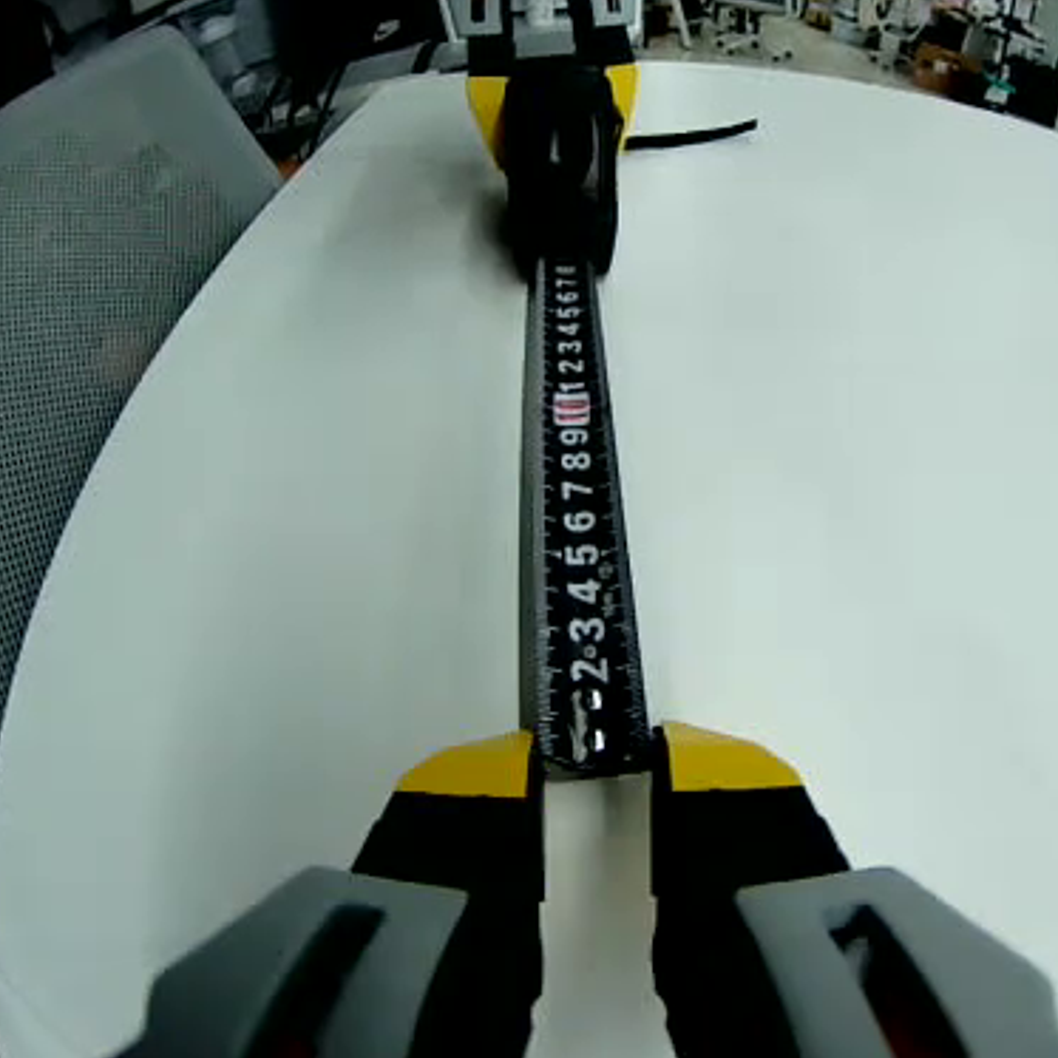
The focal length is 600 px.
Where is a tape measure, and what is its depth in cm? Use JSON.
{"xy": [591, 727], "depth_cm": 11.1}
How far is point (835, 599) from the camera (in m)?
0.15
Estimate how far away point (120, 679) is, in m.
0.13
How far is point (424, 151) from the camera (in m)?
0.36
